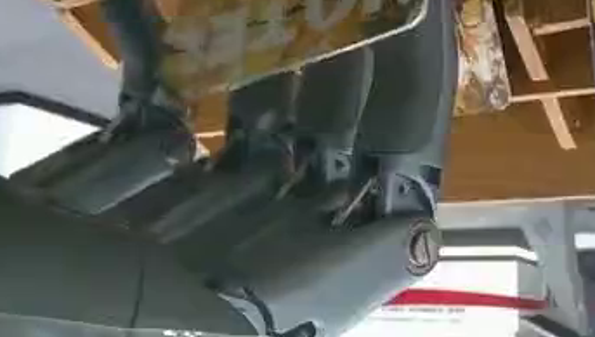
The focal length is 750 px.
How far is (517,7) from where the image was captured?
0.465ft

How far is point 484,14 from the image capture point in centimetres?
15.4

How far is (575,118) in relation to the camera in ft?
0.57

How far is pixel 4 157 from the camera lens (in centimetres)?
274.5

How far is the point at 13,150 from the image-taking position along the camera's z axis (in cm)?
275.0

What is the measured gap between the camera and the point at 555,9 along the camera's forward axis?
0.14 m

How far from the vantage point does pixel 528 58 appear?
0.15m
